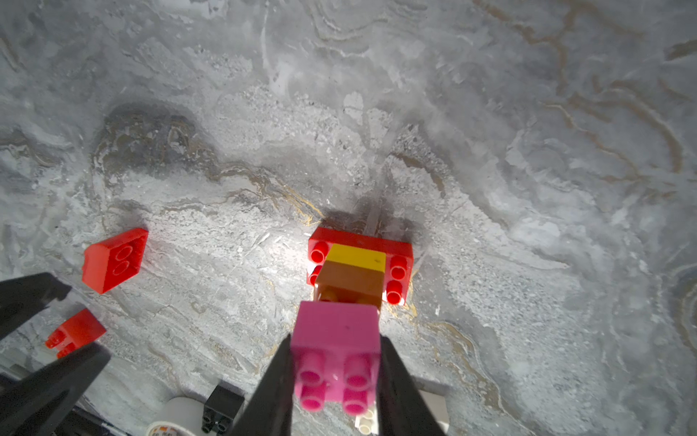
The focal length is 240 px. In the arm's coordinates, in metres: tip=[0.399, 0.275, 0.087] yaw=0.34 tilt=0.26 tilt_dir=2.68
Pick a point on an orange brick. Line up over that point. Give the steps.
Orange brick: at (351, 281)
Where the gripper would land: (339, 352)
Error right in the image: about 0.000 m
Error up in the image: about 0.011 m
Image right, in the arm's axes = (cos(yaw), sin(yaw)) = (cos(0.34), sin(0.34)) = (0.943, 0.333)
Image up, in the arm's axes = (-sin(yaw), cos(yaw)) = (-0.333, 0.943)
Move = error right * image right + error up * image up = 0.000 * (0.943, 0.333) + 0.011 * (-0.333, 0.943) = (-0.004, 0.010) m
Target = tip + move = (0.399, 0.275) + (-0.004, 0.010) = (0.395, 0.285) m
Length of the move = sqrt((-0.004)^2 + 0.010^2) = 0.011 m
Lined up before the move (within 0.02 m)? 0.011 < 0.02, so yes
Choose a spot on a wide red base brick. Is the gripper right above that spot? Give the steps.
Wide red base brick: at (361, 237)
Where the gripper would land: (339, 352)
Error right in the image: about 0.001 m
Error up in the image: about 0.018 m
Image right, in the arm's axes = (cos(yaw), sin(yaw)) = (cos(0.34), sin(0.34)) = (0.943, 0.333)
Image up, in the arm's axes = (-sin(yaw), cos(yaw)) = (-0.333, 0.943)
Move = error right * image right + error up * image up = 0.001 * (0.943, 0.333) + 0.018 * (-0.333, 0.943) = (-0.005, 0.017) m
Target = tip + move = (0.399, 0.275) + (-0.005, 0.017) = (0.394, 0.292) m
Length of the move = sqrt((-0.005)^2 + 0.017^2) = 0.018 m
Lined up (within 0.02 m)? 0.018 < 0.02, so yes
